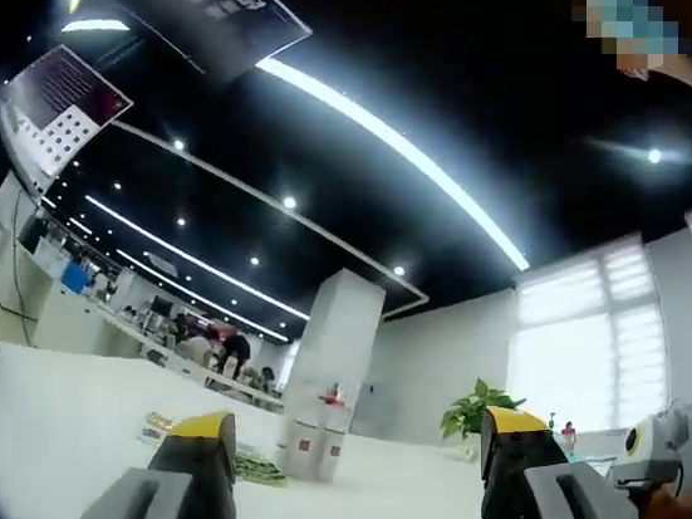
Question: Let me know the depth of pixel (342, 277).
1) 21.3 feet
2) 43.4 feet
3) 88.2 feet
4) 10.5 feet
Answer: 4

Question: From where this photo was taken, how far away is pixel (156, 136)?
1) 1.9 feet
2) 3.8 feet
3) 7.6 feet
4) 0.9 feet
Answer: 3

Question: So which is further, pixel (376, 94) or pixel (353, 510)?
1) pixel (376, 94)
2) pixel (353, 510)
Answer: 1

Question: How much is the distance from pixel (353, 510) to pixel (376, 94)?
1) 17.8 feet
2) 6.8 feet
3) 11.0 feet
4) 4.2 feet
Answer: 2

